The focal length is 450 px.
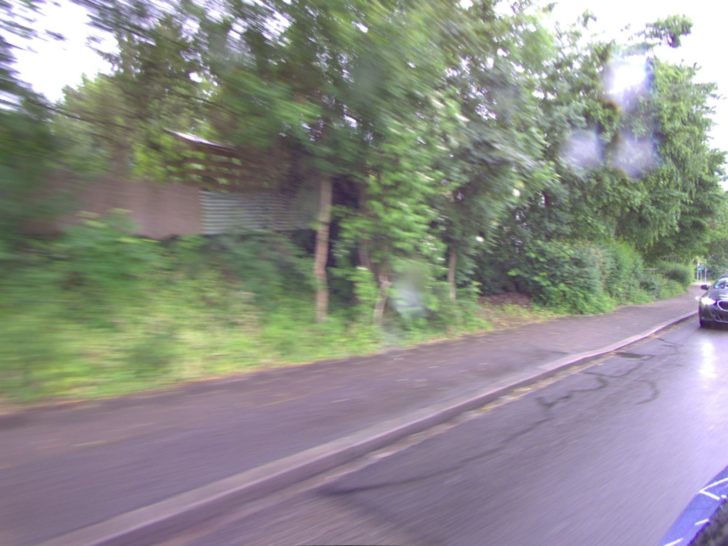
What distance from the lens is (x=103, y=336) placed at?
18.4 ft

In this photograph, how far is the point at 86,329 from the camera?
566cm

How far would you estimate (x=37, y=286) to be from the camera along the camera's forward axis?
5078 mm

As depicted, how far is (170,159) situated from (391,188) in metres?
5.28

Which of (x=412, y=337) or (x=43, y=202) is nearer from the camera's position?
(x=43, y=202)

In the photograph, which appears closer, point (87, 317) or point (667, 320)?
point (87, 317)

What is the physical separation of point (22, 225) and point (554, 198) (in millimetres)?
12890

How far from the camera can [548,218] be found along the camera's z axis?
45.7ft

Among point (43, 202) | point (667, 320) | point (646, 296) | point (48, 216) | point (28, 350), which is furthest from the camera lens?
point (646, 296)

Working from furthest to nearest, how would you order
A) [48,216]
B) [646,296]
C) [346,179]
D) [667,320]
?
[646,296] → [667,320] → [346,179] → [48,216]

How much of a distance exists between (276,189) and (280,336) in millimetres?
3553

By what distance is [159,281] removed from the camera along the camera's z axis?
7371 millimetres

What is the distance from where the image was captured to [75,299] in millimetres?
6025

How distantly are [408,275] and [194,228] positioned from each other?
14.1 feet

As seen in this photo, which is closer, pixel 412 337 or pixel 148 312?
pixel 148 312

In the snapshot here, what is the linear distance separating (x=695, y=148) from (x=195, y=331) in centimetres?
1978

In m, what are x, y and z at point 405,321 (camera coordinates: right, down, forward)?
(0.76, 0.86, 8.36)

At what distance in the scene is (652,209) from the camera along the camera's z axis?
682 inches

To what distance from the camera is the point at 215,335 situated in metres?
6.37

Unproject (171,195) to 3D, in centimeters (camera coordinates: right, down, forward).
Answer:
(-363, -141, 842)

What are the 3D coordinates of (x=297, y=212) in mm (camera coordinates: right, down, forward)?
(-1622, -1430, 10980)

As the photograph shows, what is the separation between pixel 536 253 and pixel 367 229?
7.87 metres

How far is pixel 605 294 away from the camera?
1492 cm
